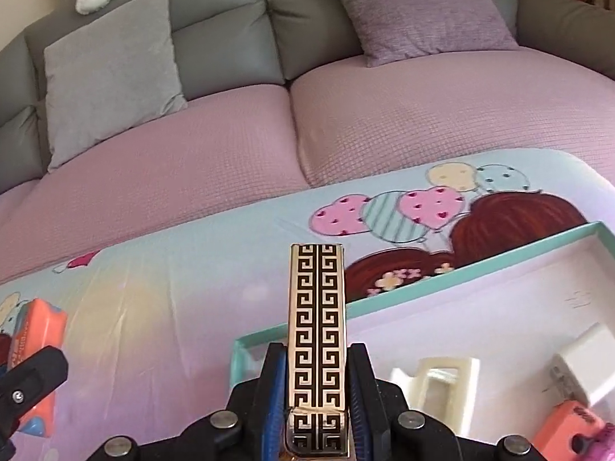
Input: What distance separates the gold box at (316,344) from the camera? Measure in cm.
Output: 11.4 centimeters.
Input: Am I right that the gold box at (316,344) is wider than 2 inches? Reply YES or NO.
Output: NO.
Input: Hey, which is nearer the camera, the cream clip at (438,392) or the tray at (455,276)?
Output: The cream clip.
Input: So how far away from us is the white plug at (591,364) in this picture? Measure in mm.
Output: 146 millimeters.
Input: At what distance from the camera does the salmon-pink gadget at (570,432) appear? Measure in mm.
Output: 132 millimeters.
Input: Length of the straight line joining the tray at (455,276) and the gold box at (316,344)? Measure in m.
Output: 0.137 meters.
